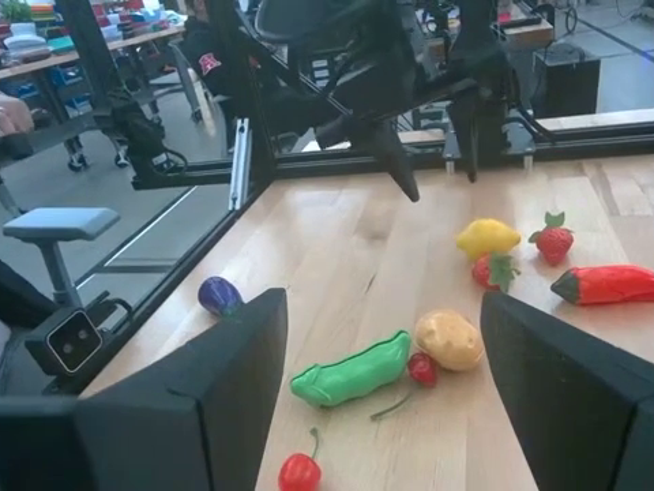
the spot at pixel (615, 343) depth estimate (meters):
0.319
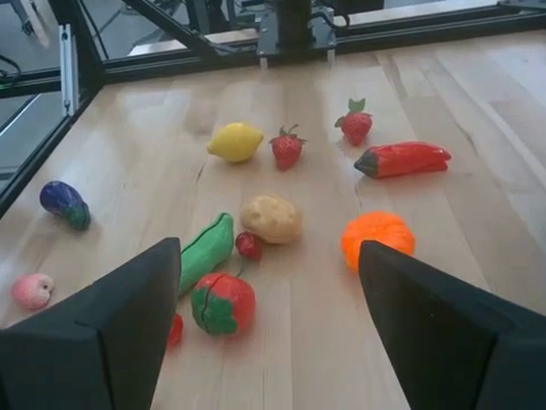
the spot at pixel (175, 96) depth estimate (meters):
0.576
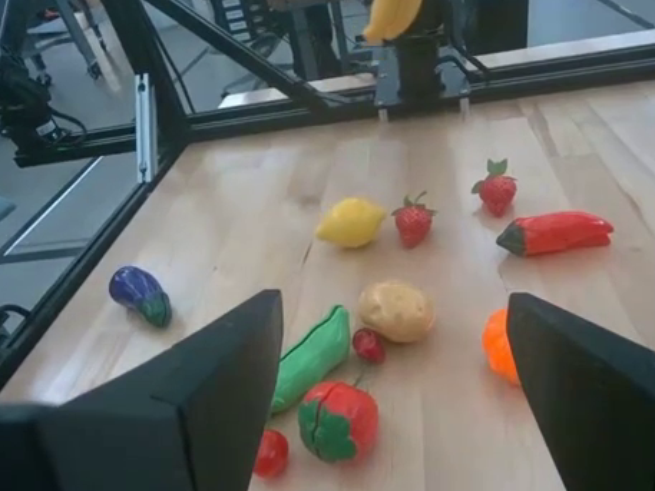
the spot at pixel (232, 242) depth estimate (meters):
0.475
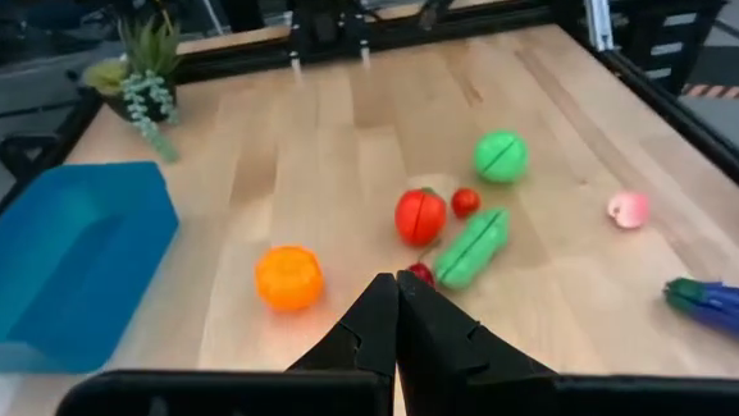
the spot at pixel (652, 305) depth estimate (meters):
0.296
